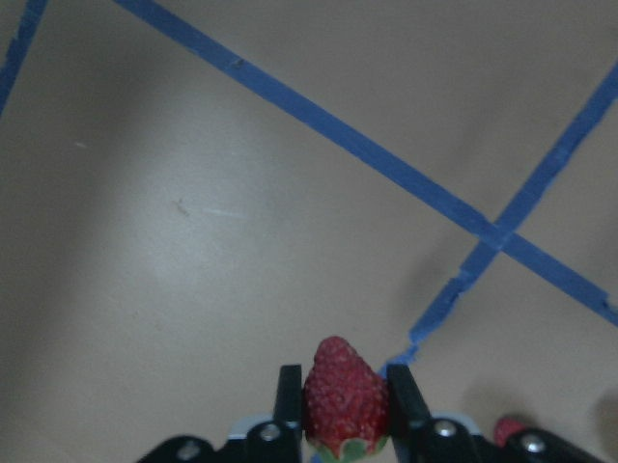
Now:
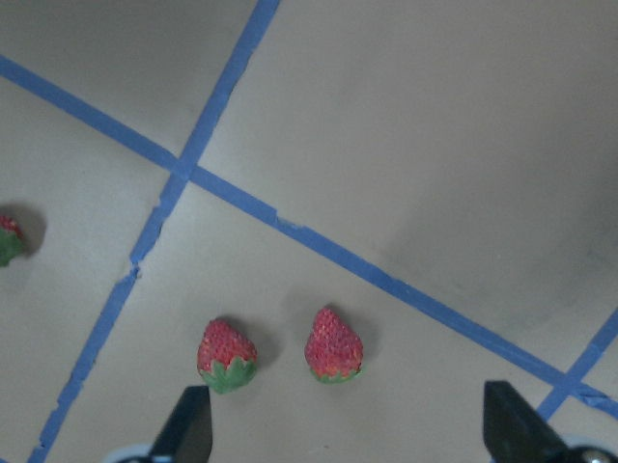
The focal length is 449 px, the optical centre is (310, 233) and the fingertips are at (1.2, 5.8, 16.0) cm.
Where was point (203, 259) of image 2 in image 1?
[501, 345]
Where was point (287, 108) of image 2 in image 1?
out of view
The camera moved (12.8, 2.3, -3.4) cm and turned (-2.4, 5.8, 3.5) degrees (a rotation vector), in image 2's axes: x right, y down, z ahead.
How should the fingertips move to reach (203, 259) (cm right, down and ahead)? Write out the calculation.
Same point in image 1: (501, 345)
Lens distortion: small
With the camera's turn undone = (501, 345) rotated by (2.4, -5.8, -3.5) degrees = (454, 312)
Parallax in x = 454 - 203 = 251 px
Pixels from centre = 454 - 310 = 144 px
Depth = (focal length * move right - pixels from centre * move ahead) / parallax = (449 * 12.8 - 144 * (-3.4)) / 251 = (5747.2 - (-489.6)) / 251 = 6236.8 / 251 = 24.8 cm
Right of the camera = (x - centre x) * depth / focal length = (203 - 310) * 24.8 / 449 = -5.9 cm
Down from the camera = (y - centre y) * depth / focal length = (259 - 233) * 24.8 / 449 = 1.4 cm
From the fingertips = (right, down, depth) - fingertips = (-5.9, 1.4, 24.8) - (1.2, 5.8, 16.0) = (-7.1, -4.4, 8.8) cm
Would the fingertips close on that exact spot? no
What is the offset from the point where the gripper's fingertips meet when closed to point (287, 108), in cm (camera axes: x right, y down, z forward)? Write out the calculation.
Same point in image 1: out of view, so can't triangulate
Depth by eye ~ 22.6 cm
Right of the camera = (x - centre x) * depth / focal length = (287 - 310) * 22.6 / 449 = -1.2 cm
Down from the camera = (y - centre y) * depth / focal length = (108 - 233) * 22.6 / 449 = -6.3 cm
From the fingertips = (right, down, depth) - fingertips = (-1.2, -6.3, 22.6) - (1.2, 5.8, 16.0) = (-2.4, -12.1, 6.6) cm
Would the fingertips close on that exact spot? no
